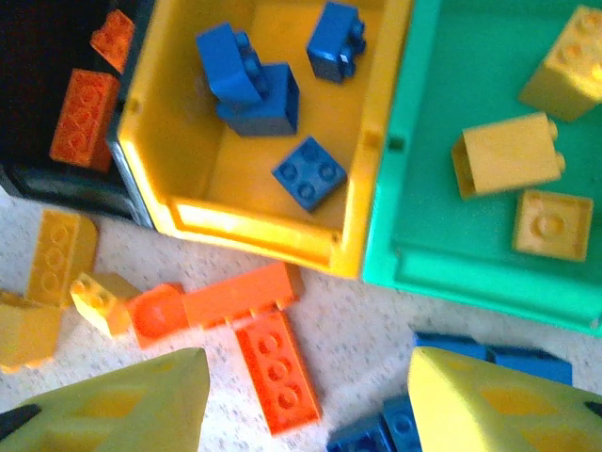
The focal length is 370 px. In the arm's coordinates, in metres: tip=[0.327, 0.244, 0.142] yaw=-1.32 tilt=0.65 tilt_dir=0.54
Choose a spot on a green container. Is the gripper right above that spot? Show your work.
Green container: at (446, 234)
Going straight down, the gripper lands at: (353, 323)
Gap right in the picture ≈ 0.054 m
Gap up in the picture ≈ 0.050 m
Picture right, in the arm's axes = (cos(yaw), sin(yaw)) = (cos(-1.32), sin(-1.32)) = (0.248, -0.969)
Picture up, in the arm's axes = (-sin(yaw), cos(yaw)) = (0.969, 0.248)
Move = gap right · picture right + gap up · picture up = 0.054 · (0.248, -0.969) + 0.050 · (0.969, 0.248) = (0.062, -0.040) m
Goal = tip + move = (0.327, 0.244) + (0.062, -0.040) = (0.389, 0.204) m
Distance to move = √(0.062² + (-0.040)²) = 0.074 m
Lined up (within 0.02 m)? 0.074 ≥ 0.02, so no
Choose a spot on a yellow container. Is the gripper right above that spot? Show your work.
Yellow container: at (210, 188)
Going straight down, the gripper lands at: (353, 323)
Gap right in the picture ≈ -0.090 m
Gap up in the picture ≈ 0.085 m
Picture right, in the arm's axes = (cos(yaw), sin(yaw)) = (cos(-1.32), sin(-1.32)) = (0.248, -0.969)
Picture up, in the arm's axes = (-sin(yaw), cos(yaw)) = (0.969, 0.248)
Move = gap right · picture right + gap up · picture up = -0.090 · (0.248, -0.969) + 0.085 · (0.969, 0.248) = (0.060, 0.108) m
Goal = tip + move = (0.327, 0.244) + (0.060, 0.108) = (0.387, 0.352) m
Distance to move = √(0.060² + 0.108²) = 0.124 m
Lined up (within 0.02 m)? 0.124 ≥ 0.02, so no
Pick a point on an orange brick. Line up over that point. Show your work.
Orange brick: at (266, 341)
Going straight down, the gripper lands at: (353, 323)
Gap right in the picture ≈ -0.051 m
Gap up in the picture ≈ -0.010 m
Picture right, in the arm's axes = (cos(yaw), sin(yaw)) = (cos(-1.32), sin(-1.32)) = (0.248, -0.969)
Picture up, in the arm's axes = (-sin(yaw), cos(yaw)) = (0.969, 0.248)
Move = gap right · picture right + gap up · picture up = -0.051 · (0.248, -0.969) + (-0.010) · (0.969, 0.248) = (-0.022, 0.047) m
Goal = tip + move = (0.327, 0.244) + (-0.022, 0.047) = (0.305, 0.291) m
Distance to move = √((-0.022)² + 0.047²) = 0.052 m
Lined up to begin with (within 0.02 m)? 0.052 ≥ 0.02, so no
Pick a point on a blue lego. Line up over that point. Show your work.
Blue lego: at (337, 40)
Going straight down, the gripper lands at: (353, 323)
Gap right in the picture ≈ -0.001 m
Gap up in the picture ≈ 0.156 m
Picture right, in the arm's axes = (cos(yaw), sin(yaw)) = (cos(-1.32), sin(-1.32)) = (0.248, -0.969)
Picture up, in the arm's axes = (-sin(yaw), cos(yaw)) = (0.969, 0.248)
Move = gap right · picture right + gap up · picture up = -0.001 · (0.248, -0.969) + 0.156 · (0.969, 0.248) = (0.151, 0.040) m
Goal = tip + move = (0.327, 0.244) + (0.151, 0.040) = (0.478, 0.284) m
Distance to move = √(0.151² + 0.040²) = 0.156 m
Lined up to begin with (within 0.02 m)? 0.156 ≥ 0.02, so no
